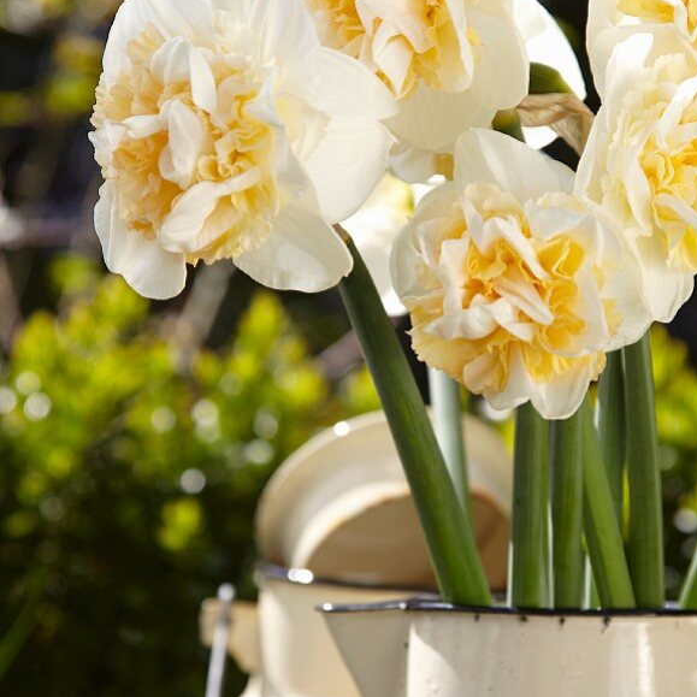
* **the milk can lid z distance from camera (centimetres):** 90.9
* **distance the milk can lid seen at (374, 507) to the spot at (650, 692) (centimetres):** 24.8
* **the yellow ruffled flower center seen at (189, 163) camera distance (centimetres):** 58.9
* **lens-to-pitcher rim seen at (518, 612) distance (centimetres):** 68.3
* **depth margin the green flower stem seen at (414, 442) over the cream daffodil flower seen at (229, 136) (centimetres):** 9.3
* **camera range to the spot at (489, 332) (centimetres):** 60.3
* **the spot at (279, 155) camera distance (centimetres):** 59.8
